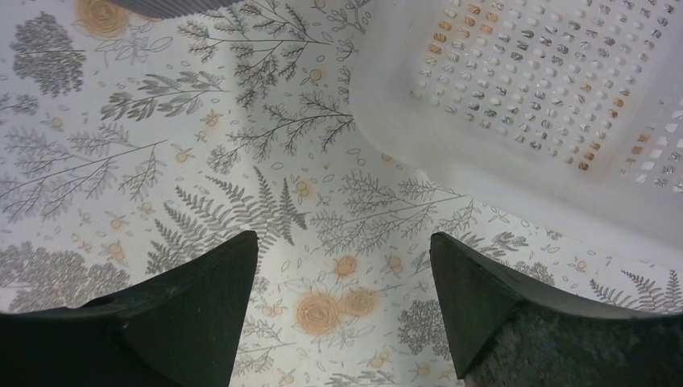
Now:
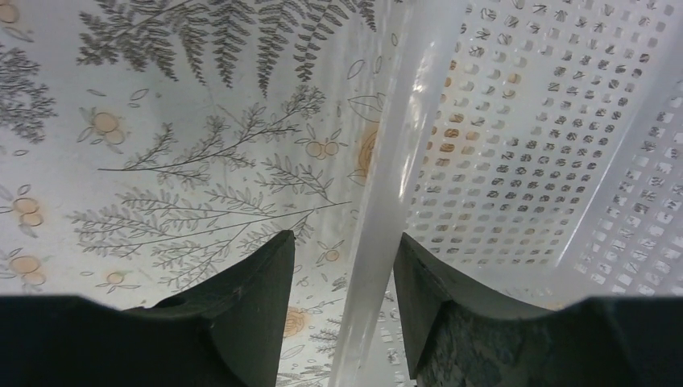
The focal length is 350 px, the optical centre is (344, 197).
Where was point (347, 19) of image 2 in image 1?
[276, 241]
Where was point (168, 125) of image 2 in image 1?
hidden
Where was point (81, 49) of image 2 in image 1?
[147, 267]
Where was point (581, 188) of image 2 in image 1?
hidden
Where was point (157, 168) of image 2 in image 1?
hidden
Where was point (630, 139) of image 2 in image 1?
hidden
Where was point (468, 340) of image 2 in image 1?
on the gripper
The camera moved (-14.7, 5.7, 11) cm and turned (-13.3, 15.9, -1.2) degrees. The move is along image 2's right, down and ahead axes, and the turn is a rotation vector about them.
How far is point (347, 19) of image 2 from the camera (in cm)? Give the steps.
In image 1: (276, 241)
Lens distortion: small
Without the rotation = (276, 241) rotated by (13.3, -15.9, 1.2) degrees = (166, 156)
Parallax in x = 166 − 347 = -181 px
Pixels from centre = 166 − 344 = -178 px
Depth = (focal length × move right − pixels from centre × move ahead) ÷ parallax = (350 × (-14.7) − (-178) × 11) ÷ (-181) = (-5145 − (-1958)) ÷ (-181) = -3187 ÷ (-181) = 17.6 cm
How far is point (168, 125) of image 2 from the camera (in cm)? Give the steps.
In image 1: hidden, so can't triangulate
Depth ≈ 17.6 cm
